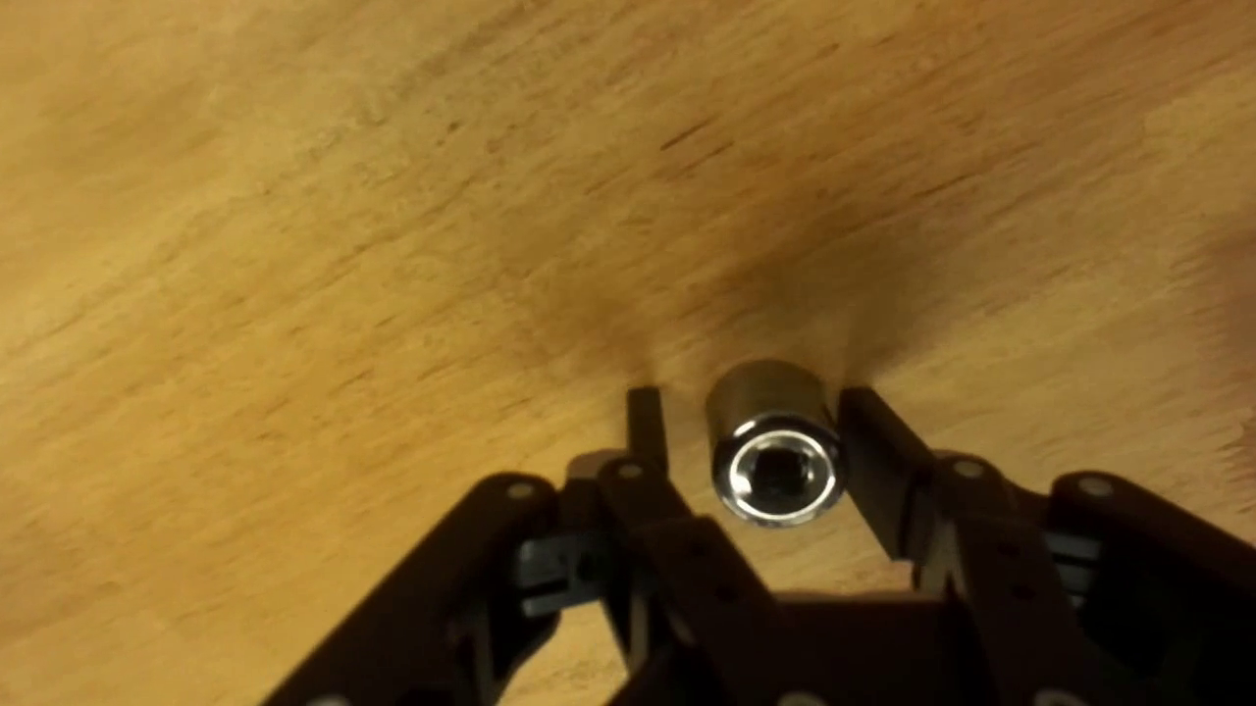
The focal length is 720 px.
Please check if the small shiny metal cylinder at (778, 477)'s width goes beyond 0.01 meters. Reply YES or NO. YES
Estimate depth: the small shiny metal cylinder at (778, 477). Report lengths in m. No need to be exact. The small shiny metal cylinder at (778, 477) sits about 0.15 meters away.
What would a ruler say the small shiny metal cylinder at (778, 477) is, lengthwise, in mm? It comes to about 36 millimeters.
